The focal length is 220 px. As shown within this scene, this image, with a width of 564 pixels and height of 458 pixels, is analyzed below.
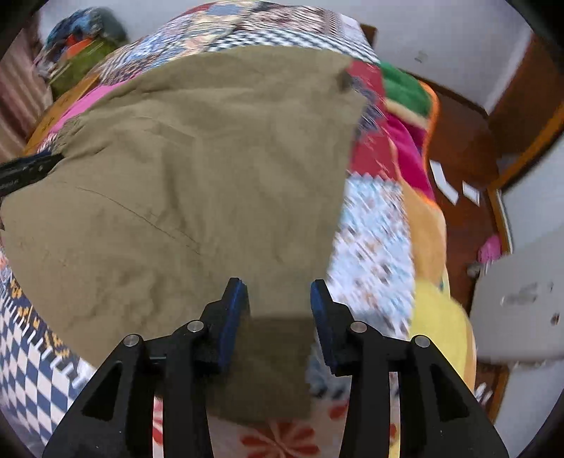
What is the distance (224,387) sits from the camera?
3.60 inches

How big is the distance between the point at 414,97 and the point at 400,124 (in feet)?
0.180

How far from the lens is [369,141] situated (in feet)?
0.621

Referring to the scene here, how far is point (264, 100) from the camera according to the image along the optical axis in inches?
6.47

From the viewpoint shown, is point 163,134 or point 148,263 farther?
point 163,134

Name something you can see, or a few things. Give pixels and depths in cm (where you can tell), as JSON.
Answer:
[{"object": "pants", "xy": [212, 169], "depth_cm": 15.0}, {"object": "brown wooden floor", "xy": [465, 148]}]

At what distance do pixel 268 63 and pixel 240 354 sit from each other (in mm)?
253

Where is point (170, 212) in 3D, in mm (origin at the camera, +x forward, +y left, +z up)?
(126, 66, 14)

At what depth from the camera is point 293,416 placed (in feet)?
0.284

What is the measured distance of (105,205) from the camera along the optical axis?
0.360 feet

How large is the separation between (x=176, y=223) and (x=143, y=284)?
0.042m

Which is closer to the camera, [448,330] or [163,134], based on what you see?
[448,330]

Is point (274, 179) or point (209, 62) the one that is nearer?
point (274, 179)

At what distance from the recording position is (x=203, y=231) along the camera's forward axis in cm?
12.7

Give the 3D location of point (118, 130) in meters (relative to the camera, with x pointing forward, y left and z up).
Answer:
(0.156, 0.156, 0.103)

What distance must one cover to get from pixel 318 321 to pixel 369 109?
230 mm

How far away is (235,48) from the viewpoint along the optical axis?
17.4 cm

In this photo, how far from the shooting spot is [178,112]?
0.520 feet
